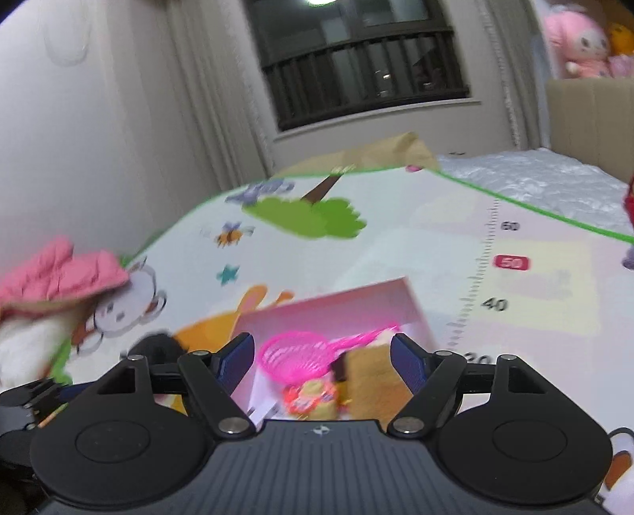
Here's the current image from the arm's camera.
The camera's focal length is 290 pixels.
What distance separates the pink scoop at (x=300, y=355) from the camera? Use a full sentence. The pink scoop at (x=300, y=355) is at a depth of 30.1cm.
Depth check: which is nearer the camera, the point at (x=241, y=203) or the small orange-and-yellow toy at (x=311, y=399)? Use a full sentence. Depth-wise, of the point at (x=241, y=203) and the small orange-and-yellow toy at (x=311, y=399), the nearer is the small orange-and-yellow toy at (x=311, y=399).
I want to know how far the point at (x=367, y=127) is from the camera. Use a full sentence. Along the camera's viewing axis, the point at (x=367, y=127) is 187.3cm out.
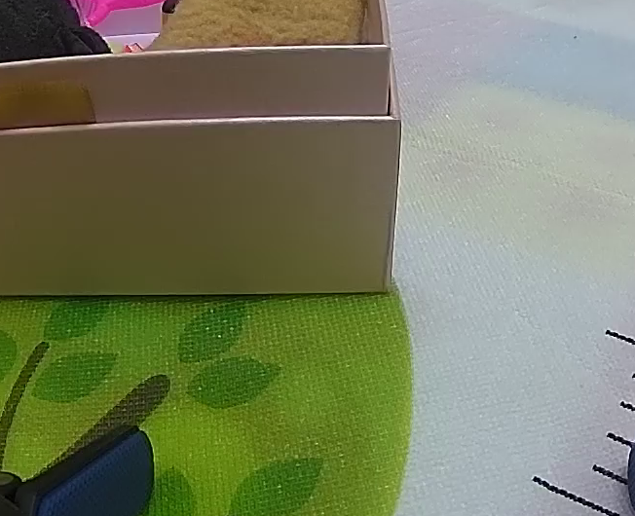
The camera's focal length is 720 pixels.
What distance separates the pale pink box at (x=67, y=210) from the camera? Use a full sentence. The pale pink box at (x=67, y=210) is at a depth of 17.0cm.
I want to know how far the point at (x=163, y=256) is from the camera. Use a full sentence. Along the camera's viewing axis, the point at (x=163, y=256) is 17.8cm out.
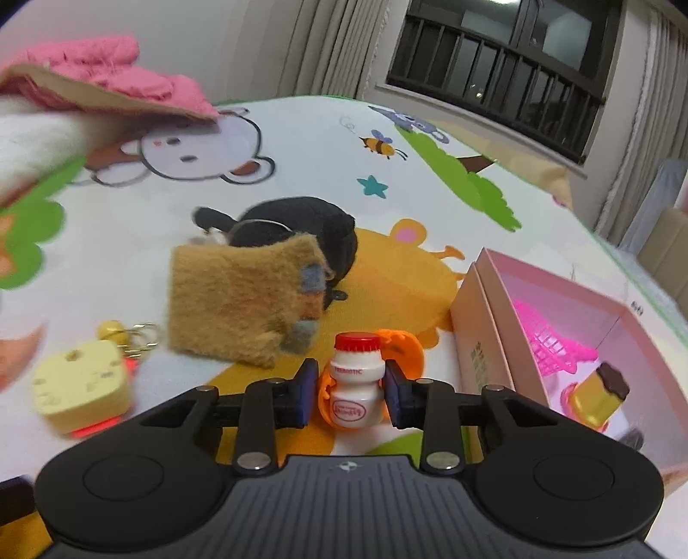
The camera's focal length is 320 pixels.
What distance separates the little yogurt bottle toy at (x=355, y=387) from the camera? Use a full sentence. The little yogurt bottle toy at (x=355, y=387) is at a depth of 12.0cm.
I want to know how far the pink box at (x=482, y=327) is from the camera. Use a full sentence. Along the camera's viewing axis, the pink box at (x=482, y=327) is 19.7cm out.
